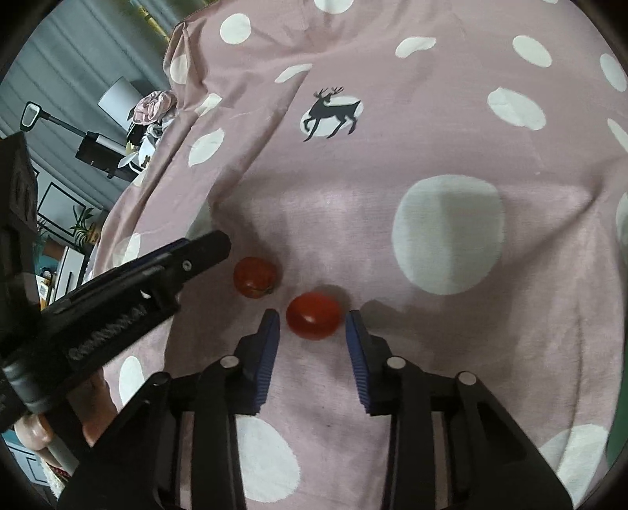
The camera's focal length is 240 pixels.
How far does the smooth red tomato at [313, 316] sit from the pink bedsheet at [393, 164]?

12.0 cm

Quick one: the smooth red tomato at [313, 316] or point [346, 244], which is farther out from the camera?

point [346, 244]

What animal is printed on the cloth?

A dark deer with antlers is printed on the cloth.

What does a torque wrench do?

It tightens a bolt or nut to a chosen torque.

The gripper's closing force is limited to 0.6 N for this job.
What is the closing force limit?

The closing force limit is 0.6 N.

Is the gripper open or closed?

It is open.

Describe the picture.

A black gripper reaches toward two small red tomatoes lying on a pink cloth with pale spots and a deer print.

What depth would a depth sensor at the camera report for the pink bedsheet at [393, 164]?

16.0 cm

